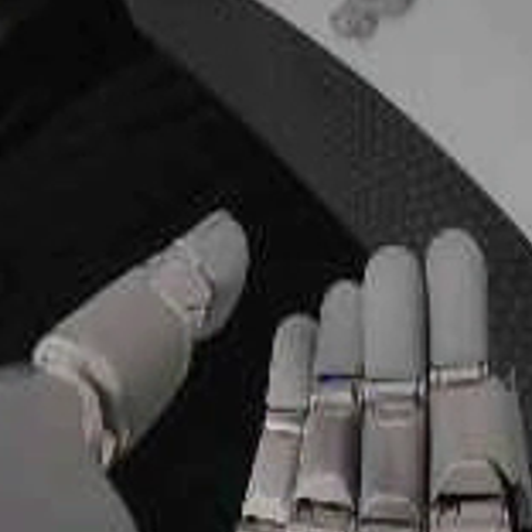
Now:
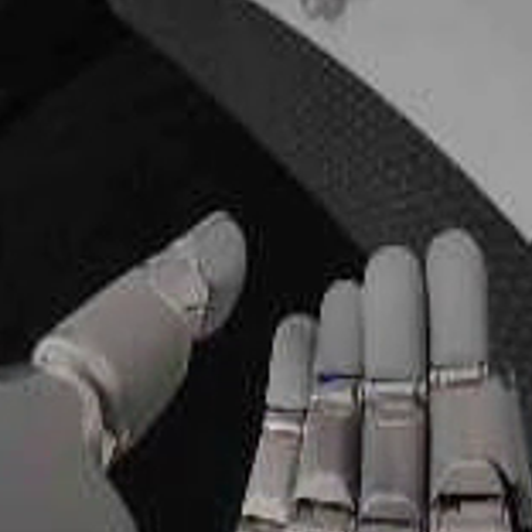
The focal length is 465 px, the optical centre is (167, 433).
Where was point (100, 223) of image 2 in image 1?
[119, 235]
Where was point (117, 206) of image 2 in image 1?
[137, 218]
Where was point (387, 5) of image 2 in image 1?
[420, 28]
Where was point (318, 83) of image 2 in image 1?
[345, 104]
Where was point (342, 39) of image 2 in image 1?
[372, 60]
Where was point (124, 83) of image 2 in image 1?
[144, 95]
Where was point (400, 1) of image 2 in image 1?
[432, 25]
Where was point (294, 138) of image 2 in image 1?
[319, 157]
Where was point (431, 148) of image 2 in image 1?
[460, 174]
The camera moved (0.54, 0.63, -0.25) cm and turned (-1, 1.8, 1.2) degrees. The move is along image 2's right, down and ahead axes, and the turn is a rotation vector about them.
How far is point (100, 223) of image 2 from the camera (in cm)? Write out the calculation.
In image 1: (119, 235)
Lens distortion: too large to triangulate
Estimated depth ~ 112.5 cm
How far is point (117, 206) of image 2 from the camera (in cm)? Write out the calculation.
In image 1: (137, 218)
Lens distortion: too large to triangulate
Estimated depth ~ 113.6 cm
